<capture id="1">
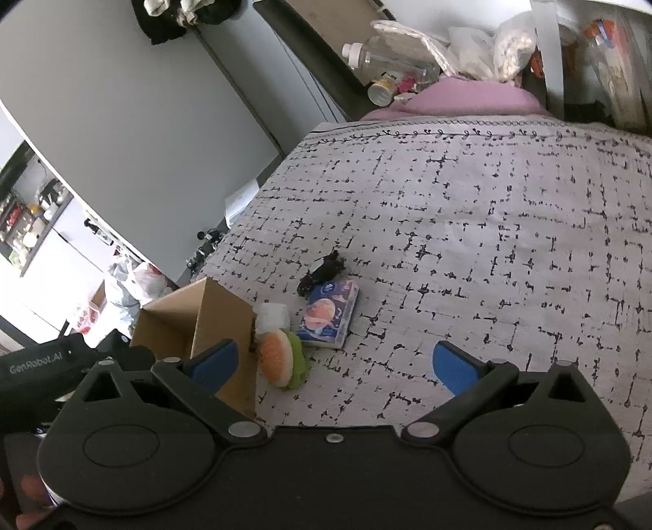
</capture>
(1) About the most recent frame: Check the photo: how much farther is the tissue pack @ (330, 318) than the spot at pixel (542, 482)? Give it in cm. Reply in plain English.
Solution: The additional distance from the camera to the tissue pack @ (330, 318), beyond the spot at pixel (542, 482), is 27 cm.
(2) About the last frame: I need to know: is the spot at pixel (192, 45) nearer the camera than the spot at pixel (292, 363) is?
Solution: no
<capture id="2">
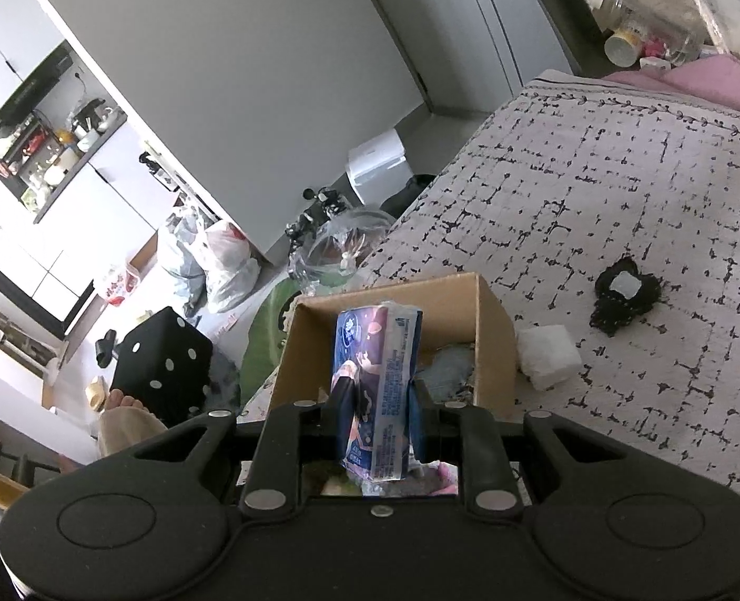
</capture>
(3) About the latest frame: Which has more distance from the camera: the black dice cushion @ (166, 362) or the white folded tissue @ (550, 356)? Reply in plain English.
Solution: Comparing the black dice cushion @ (166, 362) and the white folded tissue @ (550, 356), the more distant object is the black dice cushion.
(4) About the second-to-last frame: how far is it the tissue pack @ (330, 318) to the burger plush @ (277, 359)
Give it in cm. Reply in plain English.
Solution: The burger plush @ (277, 359) lies at a distance from the tissue pack @ (330, 318) of about 7 cm.
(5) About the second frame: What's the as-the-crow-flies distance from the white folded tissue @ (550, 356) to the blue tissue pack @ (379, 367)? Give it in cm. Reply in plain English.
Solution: In the real scene, the white folded tissue @ (550, 356) and the blue tissue pack @ (379, 367) are separated by 18 cm, point to point.
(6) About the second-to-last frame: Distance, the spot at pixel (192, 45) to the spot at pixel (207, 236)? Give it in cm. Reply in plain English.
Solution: The distance of the spot at pixel (192, 45) from the spot at pixel (207, 236) is about 96 cm.
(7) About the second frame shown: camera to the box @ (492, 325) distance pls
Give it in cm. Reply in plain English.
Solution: The box @ (492, 325) sits 24 cm from the camera.
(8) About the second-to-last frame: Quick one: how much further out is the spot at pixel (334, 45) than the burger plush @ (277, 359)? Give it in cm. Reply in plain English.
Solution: Subtracting the depth of the burger plush @ (277, 359) from that of the spot at pixel (334, 45) gives 28 cm.
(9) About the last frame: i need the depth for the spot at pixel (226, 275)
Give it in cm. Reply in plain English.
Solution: The camera sees the spot at pixel (226, 275) at a depth of 129 cm.
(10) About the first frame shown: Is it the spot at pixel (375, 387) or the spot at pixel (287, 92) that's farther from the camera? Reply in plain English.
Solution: Seen from the camera, of the spot at pixel (375, 387) and the spot at pixel (287, 92) the further one is the spot at pixel (287, 92).
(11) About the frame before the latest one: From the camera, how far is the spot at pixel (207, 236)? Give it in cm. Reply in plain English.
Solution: The spot at pixel (207, 236) lies at roughly 128 cm from the camera.
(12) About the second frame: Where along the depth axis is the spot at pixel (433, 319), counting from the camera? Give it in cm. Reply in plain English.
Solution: The scene depth at the spot at pixel (433, 319) is 29 cm.
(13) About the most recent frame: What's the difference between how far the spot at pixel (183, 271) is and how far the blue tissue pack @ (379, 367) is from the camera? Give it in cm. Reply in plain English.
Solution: The spot at pixel (183, 271) is more remote from the camera than the blue tissue pack @ (379, 367) by 125 cm.
